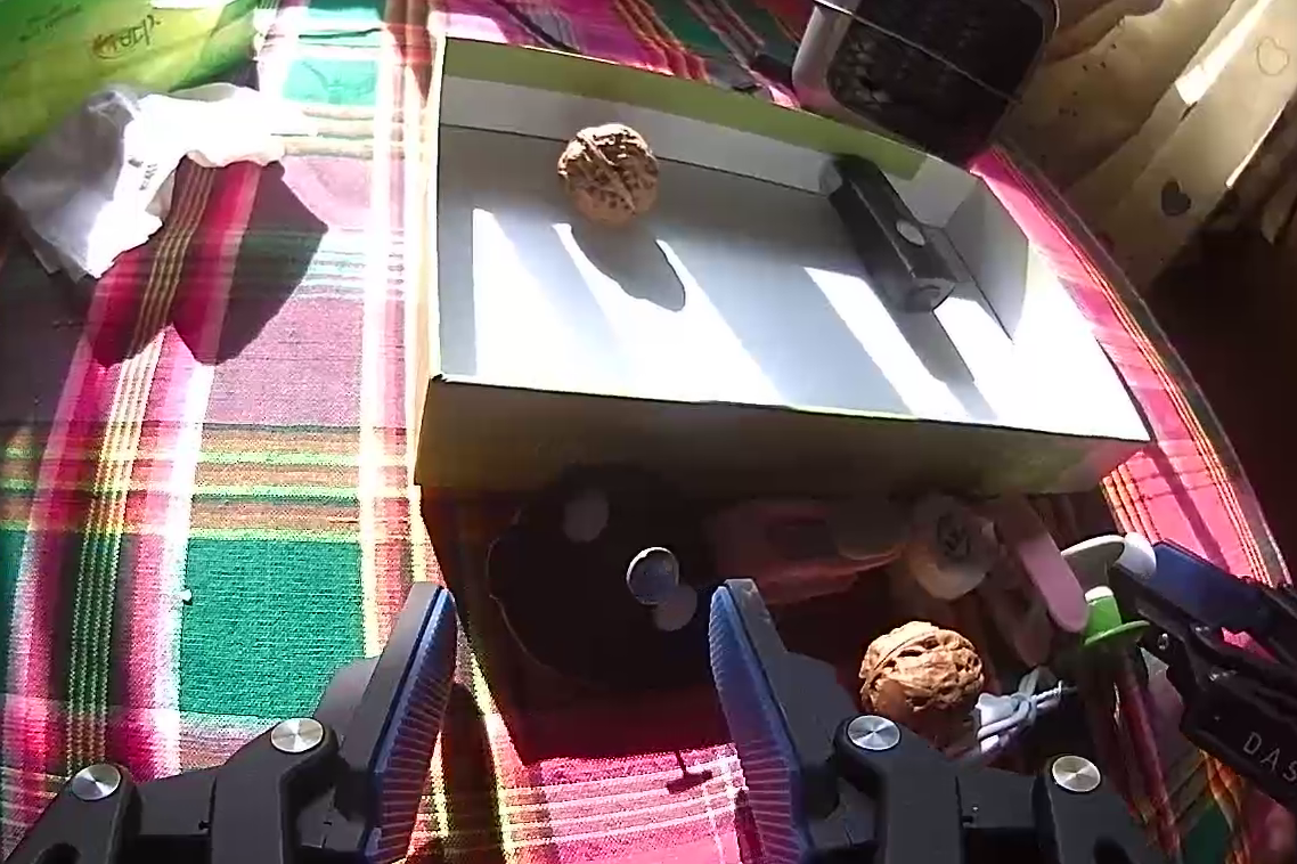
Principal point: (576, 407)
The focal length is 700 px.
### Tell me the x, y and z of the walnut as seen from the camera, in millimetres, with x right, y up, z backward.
8, 72, -197

